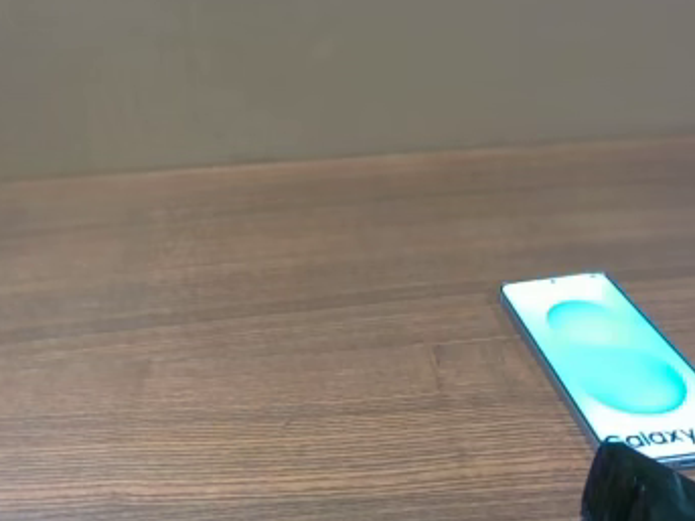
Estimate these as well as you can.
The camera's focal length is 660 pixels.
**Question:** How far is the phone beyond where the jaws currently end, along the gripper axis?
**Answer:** 0.181 m

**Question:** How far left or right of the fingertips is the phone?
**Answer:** 0.179 m right

